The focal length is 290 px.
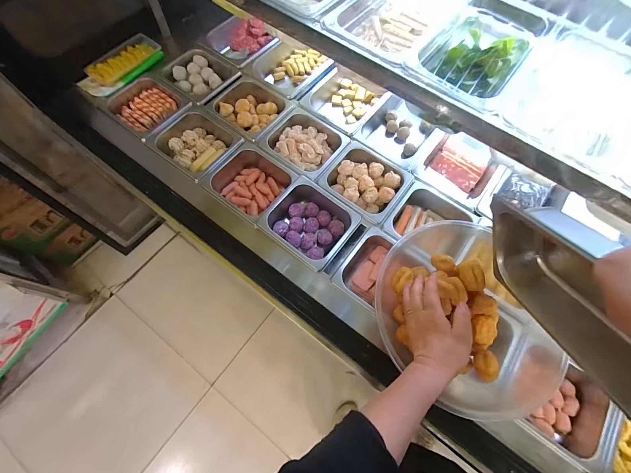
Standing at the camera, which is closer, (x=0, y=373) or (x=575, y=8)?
(x=575, y=8)

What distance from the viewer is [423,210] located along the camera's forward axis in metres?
0.685

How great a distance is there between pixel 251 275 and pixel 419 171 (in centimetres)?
46.8

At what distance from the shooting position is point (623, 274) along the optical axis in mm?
230

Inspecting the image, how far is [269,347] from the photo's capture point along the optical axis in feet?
4.089

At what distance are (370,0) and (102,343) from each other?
1542mm

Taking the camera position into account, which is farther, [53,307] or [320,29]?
[53,307]

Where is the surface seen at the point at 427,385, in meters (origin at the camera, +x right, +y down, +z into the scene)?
(0.134, 0.179, 0.353)

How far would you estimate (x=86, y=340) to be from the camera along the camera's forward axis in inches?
48.12

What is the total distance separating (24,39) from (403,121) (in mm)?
944

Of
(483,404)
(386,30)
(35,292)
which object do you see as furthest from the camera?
(35,292)

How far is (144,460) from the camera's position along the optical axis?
1.092 m

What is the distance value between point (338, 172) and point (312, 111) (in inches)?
7.19

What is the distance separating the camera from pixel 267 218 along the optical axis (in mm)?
616

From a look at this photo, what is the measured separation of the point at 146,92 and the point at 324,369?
1.134 metres

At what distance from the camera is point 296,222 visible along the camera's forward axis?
2.146 feet

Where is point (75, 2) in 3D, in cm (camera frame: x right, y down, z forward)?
(-67.4, -65.7, 82.2)

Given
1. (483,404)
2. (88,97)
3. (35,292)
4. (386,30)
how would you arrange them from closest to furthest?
(483,404) → (386,30) → (88,97) → (35,292)

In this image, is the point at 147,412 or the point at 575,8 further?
the point at 147,412

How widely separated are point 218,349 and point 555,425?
1.087m

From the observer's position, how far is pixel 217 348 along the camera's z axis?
1.213m

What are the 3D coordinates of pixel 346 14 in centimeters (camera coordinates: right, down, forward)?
(6.3, -44.5, 58.7)

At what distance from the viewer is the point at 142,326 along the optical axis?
128.2 cm
